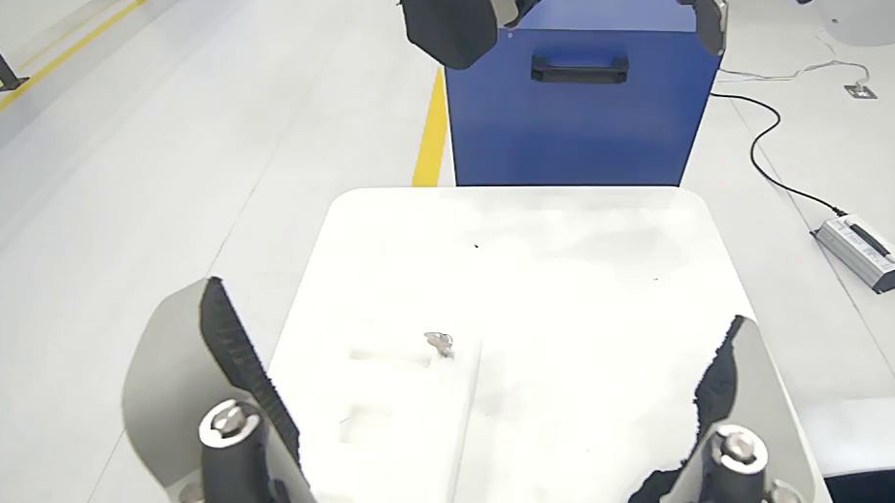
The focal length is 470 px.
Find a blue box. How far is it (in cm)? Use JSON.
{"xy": [599, 85], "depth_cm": 69.1}
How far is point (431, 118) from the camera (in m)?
2.05
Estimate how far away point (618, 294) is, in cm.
61.3
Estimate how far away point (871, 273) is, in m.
1.36
